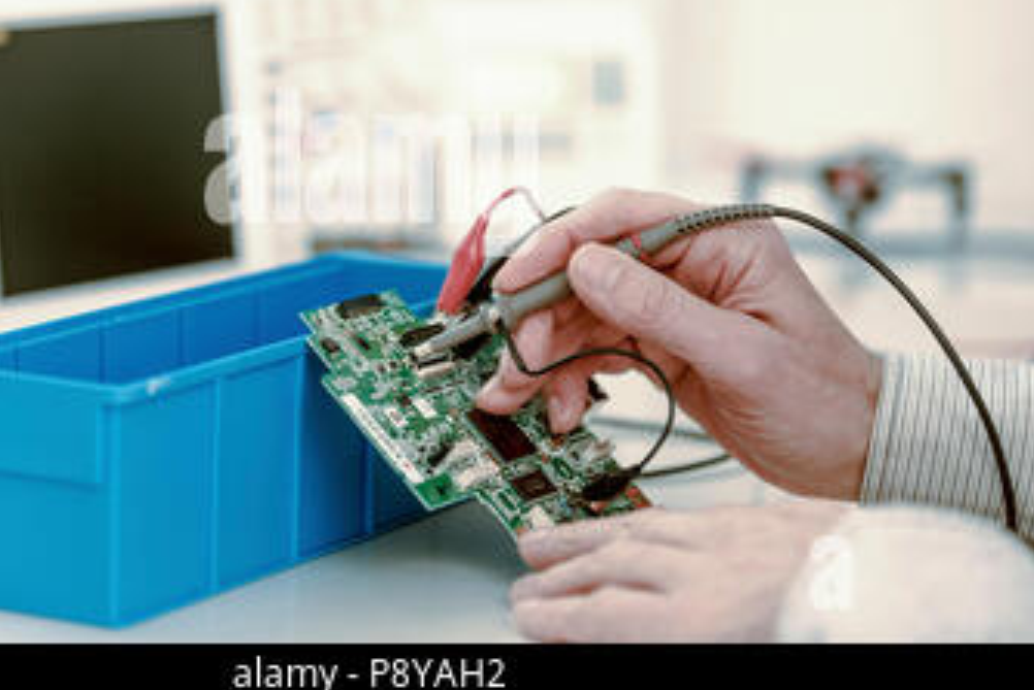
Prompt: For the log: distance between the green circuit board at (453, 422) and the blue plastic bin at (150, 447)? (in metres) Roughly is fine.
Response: The distance is about 0.14 metres.

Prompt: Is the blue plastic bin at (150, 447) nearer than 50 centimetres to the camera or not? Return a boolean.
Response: false

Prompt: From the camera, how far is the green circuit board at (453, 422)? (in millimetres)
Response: 1063 millimetres, roughly.

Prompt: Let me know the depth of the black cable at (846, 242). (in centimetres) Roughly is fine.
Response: The black cable at (846, 242) sits about 111 centimetres away.

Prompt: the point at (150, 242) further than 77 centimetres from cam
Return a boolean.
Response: true

